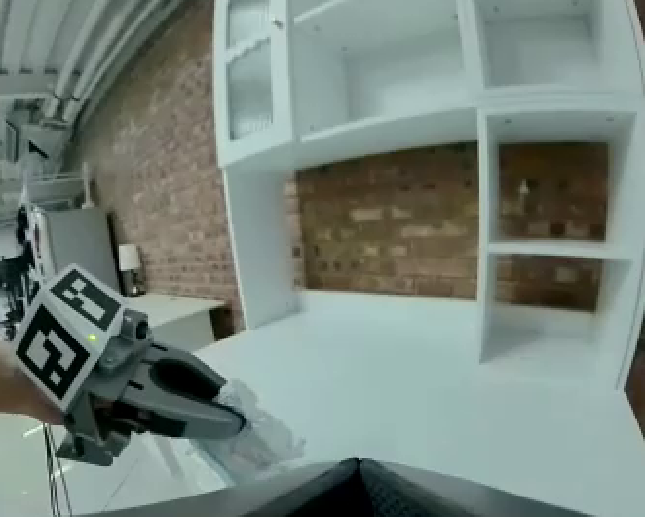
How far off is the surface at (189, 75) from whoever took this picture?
Along the camera's viewing axis, the surface at (189, 75) is 57.4 in out.
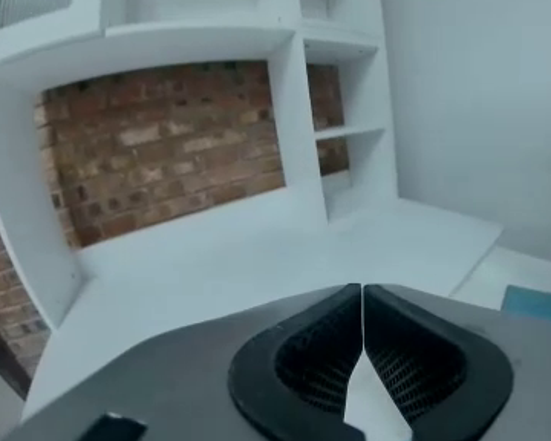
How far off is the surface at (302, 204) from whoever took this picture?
Along the camera's viewing axis, the surface at (302, 204) is 27.3 in out.
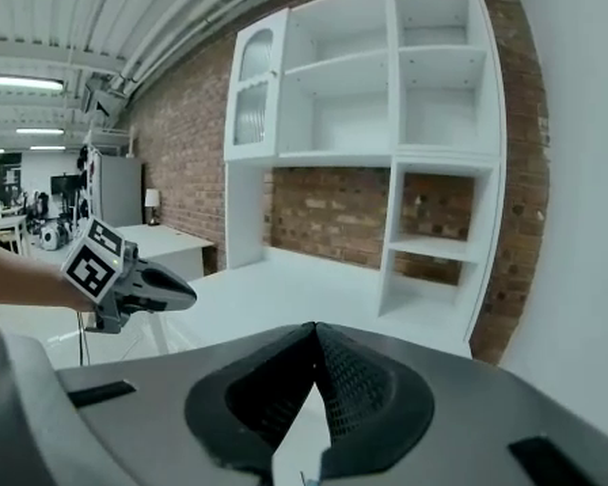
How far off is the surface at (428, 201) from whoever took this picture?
Along the camera's viewing axis, the surface at (428, 201) is 28.9 in out.
